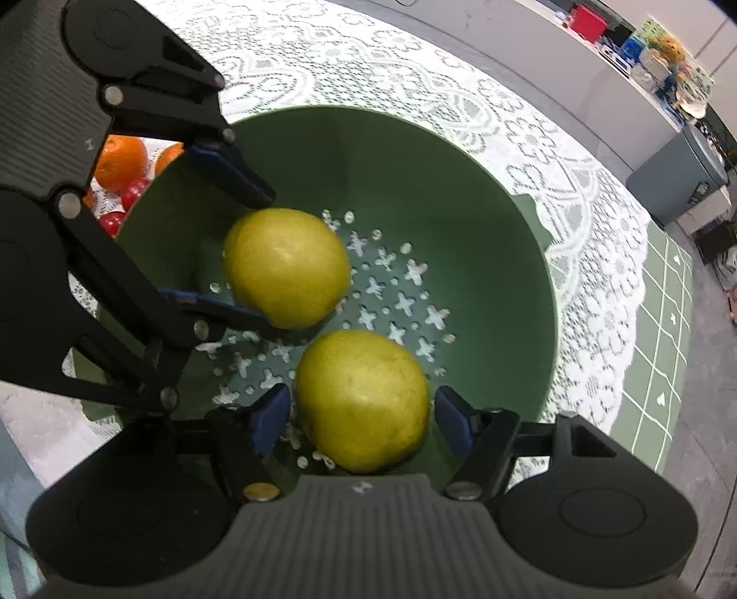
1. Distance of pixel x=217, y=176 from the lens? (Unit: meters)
~0.138 metres.
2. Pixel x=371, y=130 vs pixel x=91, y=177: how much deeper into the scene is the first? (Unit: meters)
~0.088 metres.
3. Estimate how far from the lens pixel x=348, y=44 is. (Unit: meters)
~0.301 metres.
